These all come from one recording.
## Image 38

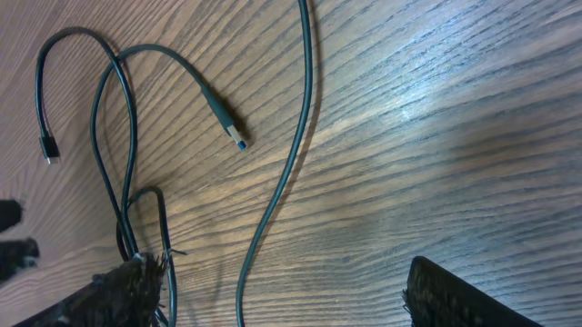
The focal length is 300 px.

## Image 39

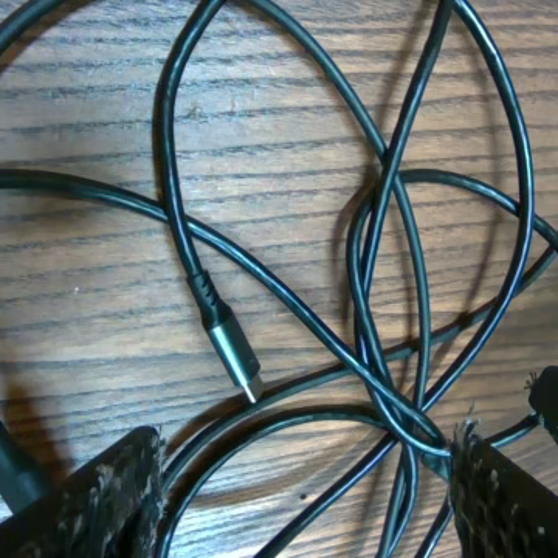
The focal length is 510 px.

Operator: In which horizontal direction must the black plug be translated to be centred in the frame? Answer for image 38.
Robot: right
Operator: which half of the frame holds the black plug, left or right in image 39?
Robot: left
